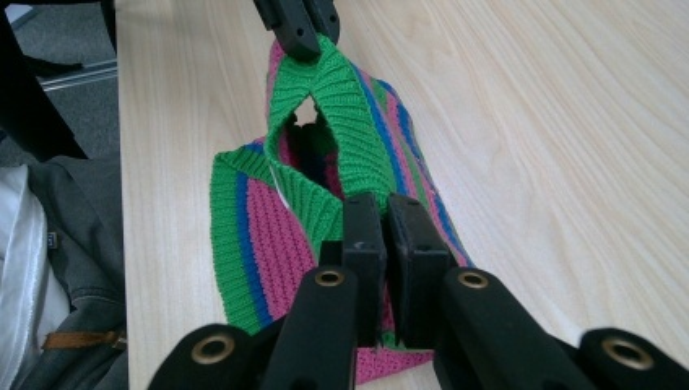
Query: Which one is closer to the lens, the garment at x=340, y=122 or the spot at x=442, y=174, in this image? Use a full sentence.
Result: Of the spot at x=442, y=174 and the garment at x=340, y=122, the one nearer the lens is the garment at x=340, y=122.
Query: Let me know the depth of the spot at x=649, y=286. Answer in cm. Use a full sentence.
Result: The camera sees the spot at x=649, y=286 at a depth of 19.7 centimetres.
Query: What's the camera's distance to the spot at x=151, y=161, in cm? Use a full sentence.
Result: The distance from the camera to the spot at x=151, y=161 is 24.0 centimetres.
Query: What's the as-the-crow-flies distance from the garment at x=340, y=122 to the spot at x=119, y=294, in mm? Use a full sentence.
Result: Measured point to point, the garment at x=340, y=122 and the spot at x=119, y=294 are 290 millimetres apart.
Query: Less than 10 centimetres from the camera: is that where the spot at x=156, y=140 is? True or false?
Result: False
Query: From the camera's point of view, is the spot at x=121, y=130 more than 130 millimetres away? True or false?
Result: True
